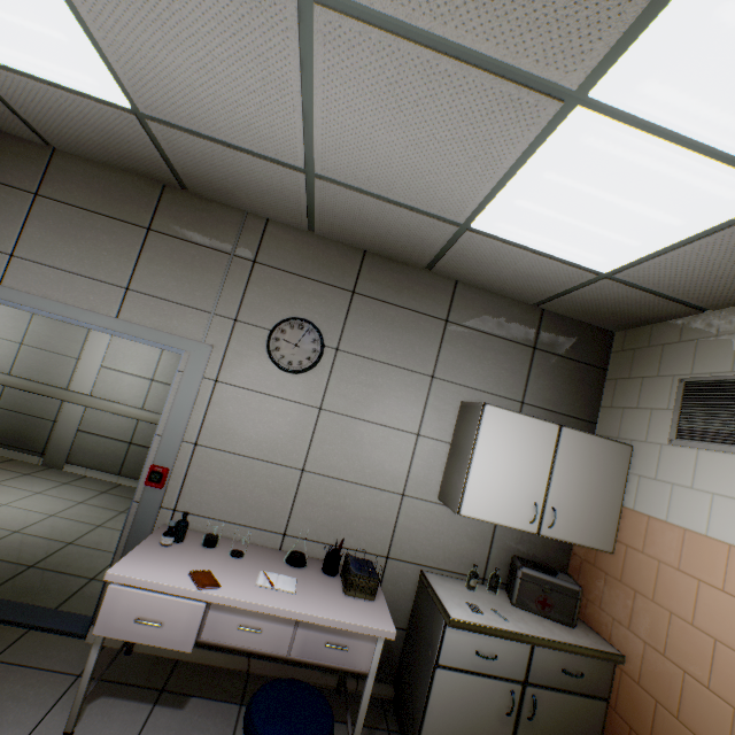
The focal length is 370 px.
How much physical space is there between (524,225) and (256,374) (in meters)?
2.09

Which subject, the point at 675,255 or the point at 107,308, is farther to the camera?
the point at 107,308

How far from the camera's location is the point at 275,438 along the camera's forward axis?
2816 mm

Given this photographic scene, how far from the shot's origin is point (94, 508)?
4.51 m

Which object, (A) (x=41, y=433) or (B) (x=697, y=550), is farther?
(A) (x=41, y=433)

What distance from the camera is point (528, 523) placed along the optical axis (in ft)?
8.46

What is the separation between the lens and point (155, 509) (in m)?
2.64

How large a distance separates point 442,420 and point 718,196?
6.73 feet

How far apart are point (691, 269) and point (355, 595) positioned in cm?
281

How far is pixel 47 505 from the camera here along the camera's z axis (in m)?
4.24

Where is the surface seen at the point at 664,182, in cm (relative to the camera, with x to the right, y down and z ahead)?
(126, -79, 156)

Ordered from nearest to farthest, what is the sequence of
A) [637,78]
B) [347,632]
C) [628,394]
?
[637,78], [347,632], [628,394]

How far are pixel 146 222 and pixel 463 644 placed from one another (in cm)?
368

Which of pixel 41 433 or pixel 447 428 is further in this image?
pixel 41 433

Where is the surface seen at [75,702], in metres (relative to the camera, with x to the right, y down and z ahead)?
(-1.52, 1.74, 1.91)

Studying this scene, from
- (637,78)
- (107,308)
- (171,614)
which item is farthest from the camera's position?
(107,308)

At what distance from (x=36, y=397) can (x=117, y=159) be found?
15.2 feet

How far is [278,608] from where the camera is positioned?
2025 millimetres

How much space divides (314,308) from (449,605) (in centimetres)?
231

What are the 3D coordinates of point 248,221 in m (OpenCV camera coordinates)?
(-0.94, -1.16, 2.92)

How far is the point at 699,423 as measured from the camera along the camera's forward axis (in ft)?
7.70

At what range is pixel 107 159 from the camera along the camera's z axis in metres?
2.70

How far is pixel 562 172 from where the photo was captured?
1666 mm
